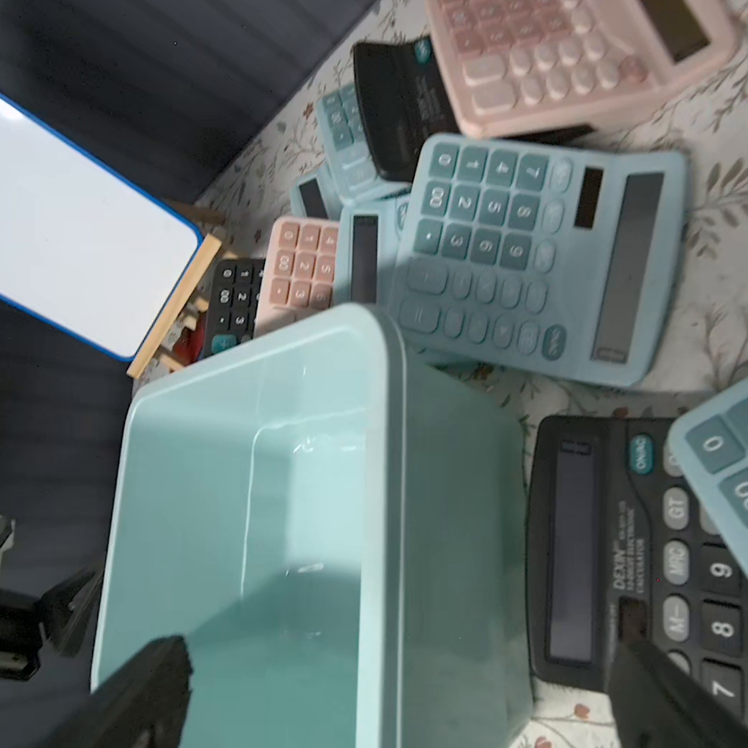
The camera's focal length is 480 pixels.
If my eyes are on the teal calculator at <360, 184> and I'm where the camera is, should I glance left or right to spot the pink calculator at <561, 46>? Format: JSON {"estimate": "right"}
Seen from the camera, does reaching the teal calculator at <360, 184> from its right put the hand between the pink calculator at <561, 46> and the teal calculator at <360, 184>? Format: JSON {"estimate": "yes"}
